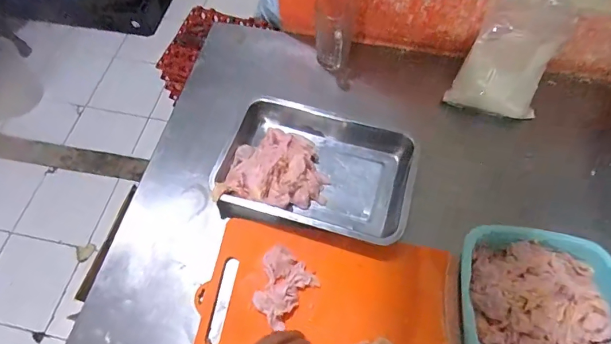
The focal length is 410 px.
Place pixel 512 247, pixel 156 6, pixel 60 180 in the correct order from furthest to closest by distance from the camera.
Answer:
pixel 156 6, pixel 60 180, pixel 512 247

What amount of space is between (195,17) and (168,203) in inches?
33.52

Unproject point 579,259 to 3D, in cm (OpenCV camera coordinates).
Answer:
(37.6, 12.0, 56.1)

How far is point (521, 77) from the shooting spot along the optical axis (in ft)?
2.340

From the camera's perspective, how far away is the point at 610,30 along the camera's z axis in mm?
681

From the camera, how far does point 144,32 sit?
1997mm

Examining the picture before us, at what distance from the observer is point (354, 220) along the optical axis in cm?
65.0

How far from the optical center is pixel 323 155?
708 mm

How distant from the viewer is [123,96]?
2.037 metres

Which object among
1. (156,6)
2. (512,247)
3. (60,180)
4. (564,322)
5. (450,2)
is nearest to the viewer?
(564,322)

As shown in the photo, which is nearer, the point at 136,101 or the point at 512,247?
the point at 512,247

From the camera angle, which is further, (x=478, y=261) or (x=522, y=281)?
(x=478, y=261)

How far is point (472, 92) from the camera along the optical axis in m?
0.728

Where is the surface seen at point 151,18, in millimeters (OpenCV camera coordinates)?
(-757, -757, 2012)

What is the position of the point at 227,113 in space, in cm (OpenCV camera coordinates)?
(-15.4, -11.4, 80.4)

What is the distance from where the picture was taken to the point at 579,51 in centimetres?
70.1

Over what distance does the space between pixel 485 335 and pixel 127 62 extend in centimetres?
201.4

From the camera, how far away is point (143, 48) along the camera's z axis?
6.636ft

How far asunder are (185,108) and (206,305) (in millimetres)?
372

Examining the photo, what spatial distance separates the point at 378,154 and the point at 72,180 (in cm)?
50.0

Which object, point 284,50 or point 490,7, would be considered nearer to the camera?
point 490,7

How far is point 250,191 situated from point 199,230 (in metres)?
0.143

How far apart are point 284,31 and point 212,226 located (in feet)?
1.364
